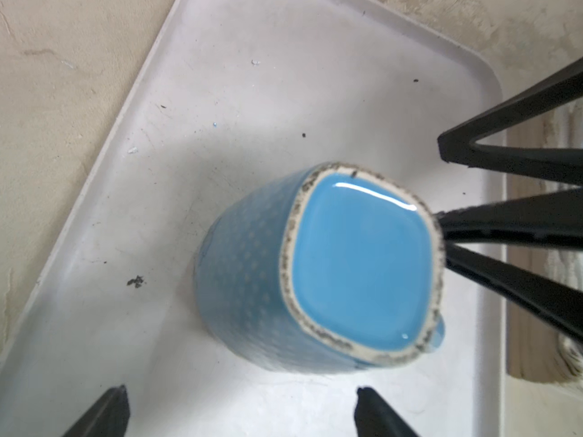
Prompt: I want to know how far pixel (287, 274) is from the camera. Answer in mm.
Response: 81

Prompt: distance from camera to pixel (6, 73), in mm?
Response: 153

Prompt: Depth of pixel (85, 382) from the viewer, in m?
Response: 0.139

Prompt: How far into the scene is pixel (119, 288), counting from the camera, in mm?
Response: 152

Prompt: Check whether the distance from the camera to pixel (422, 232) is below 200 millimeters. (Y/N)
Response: Y.

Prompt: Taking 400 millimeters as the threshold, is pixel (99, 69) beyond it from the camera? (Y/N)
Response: N.

